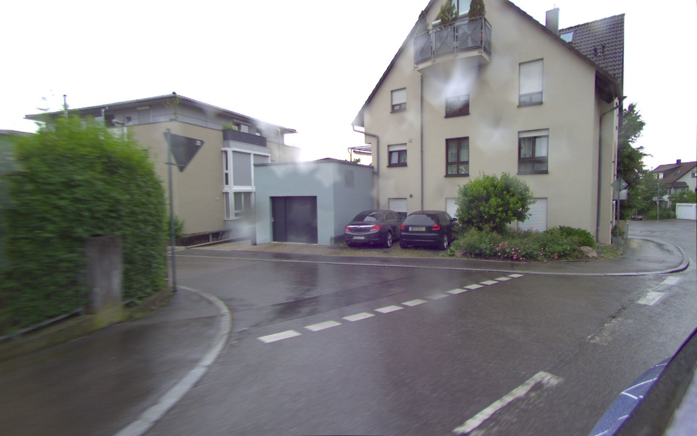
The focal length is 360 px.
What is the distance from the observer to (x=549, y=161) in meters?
15.1

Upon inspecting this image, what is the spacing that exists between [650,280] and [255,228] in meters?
14.7

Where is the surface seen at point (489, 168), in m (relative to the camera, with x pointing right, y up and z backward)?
(6.54, 1.97, -16.22)

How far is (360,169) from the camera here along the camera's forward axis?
59.8 feet

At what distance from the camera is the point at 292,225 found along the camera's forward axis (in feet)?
55.4

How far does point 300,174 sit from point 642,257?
42.5 ft

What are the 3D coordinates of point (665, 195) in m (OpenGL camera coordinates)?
(55.57, 3.09, -62.15)

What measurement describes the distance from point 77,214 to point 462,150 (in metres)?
16.2

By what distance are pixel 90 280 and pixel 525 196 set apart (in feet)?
41.9

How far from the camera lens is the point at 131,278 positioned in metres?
5.34

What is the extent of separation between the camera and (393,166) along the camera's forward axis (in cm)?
1925

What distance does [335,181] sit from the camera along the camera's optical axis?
15.6m

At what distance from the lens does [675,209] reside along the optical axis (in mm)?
67016

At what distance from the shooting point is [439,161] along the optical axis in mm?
17677

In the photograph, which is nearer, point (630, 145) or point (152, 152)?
point (152, 152)

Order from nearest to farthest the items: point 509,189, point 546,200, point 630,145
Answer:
point 509,189 → point 546,200 → point 630,145

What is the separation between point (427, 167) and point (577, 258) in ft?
27.2

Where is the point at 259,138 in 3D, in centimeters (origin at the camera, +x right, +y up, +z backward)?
(-643, 558, -2760)

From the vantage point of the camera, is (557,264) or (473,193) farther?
(473,193)

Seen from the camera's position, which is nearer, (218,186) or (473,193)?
(473,193)

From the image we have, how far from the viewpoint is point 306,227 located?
649 inches

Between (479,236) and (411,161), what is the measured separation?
25.0ft

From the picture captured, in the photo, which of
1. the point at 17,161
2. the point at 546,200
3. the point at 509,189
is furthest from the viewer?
the point at 546,200
